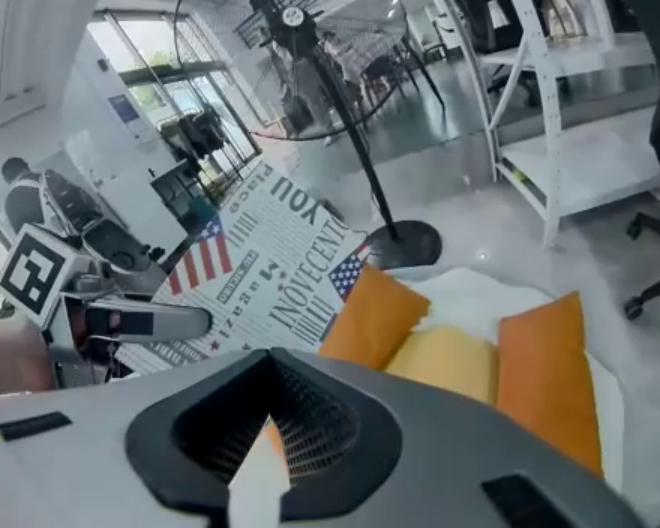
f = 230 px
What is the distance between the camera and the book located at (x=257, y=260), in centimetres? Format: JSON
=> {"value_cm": 22}
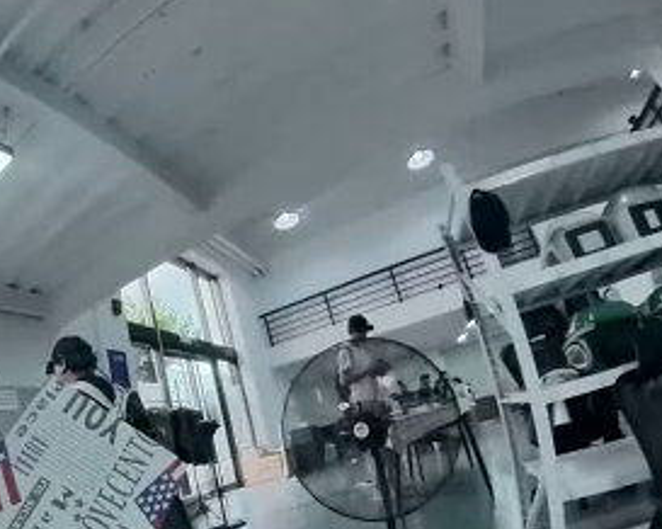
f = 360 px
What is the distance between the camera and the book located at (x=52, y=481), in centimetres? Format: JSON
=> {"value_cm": 21}
